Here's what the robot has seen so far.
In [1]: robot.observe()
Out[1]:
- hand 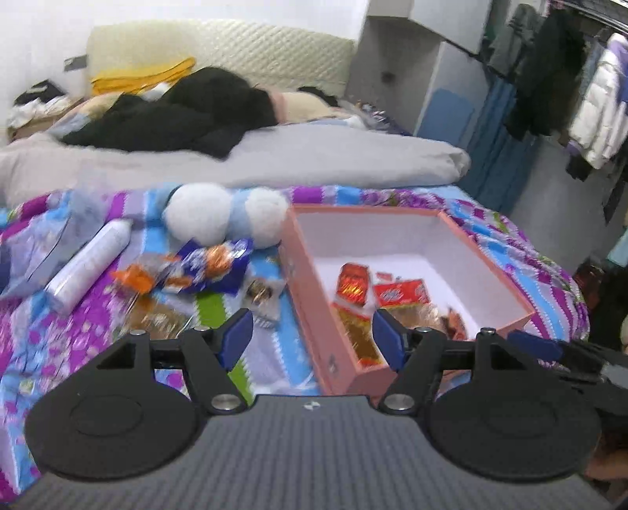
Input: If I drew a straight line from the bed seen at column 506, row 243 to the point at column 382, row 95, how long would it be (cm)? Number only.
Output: 180.0
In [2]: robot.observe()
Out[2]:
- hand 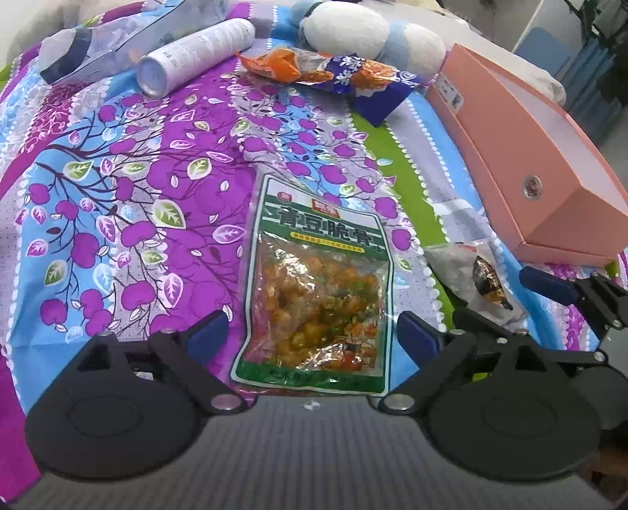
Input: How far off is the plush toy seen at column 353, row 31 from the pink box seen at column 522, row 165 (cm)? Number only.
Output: 28.8
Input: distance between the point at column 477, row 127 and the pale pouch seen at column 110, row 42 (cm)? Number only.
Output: 50.0
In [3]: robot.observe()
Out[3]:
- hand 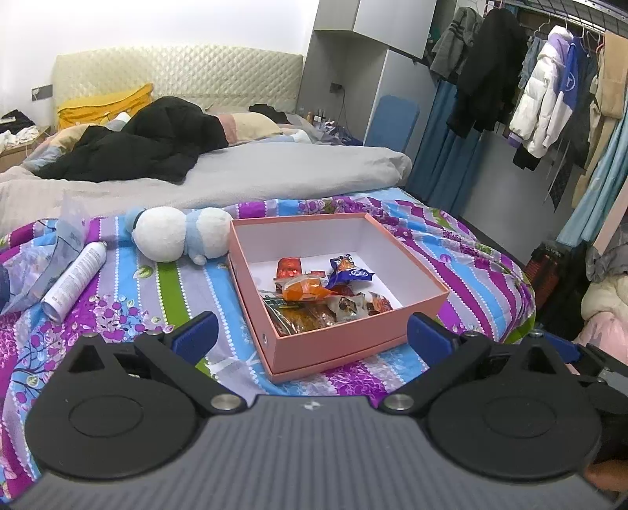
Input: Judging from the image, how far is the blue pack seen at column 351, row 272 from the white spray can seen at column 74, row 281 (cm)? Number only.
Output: 55.1
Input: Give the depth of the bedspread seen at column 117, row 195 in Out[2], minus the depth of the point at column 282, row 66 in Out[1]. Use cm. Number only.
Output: -145.8
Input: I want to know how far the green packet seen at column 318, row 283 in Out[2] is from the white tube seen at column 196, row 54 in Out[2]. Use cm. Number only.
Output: 29.6
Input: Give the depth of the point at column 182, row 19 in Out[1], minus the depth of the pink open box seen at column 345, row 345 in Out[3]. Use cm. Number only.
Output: 79.8
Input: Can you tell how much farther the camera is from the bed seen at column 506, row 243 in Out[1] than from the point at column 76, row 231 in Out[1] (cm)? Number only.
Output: 38.0
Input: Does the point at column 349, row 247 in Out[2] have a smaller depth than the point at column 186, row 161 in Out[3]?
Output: yes
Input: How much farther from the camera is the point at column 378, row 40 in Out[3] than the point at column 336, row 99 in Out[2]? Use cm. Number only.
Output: 128.3
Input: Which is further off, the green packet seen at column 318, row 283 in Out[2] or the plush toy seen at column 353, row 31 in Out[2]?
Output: plush toy
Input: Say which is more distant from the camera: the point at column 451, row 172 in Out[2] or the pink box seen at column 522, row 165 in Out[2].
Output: point at column 451, row 172 in Out[2]
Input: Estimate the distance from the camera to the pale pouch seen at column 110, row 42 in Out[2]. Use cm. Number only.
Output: 25.2
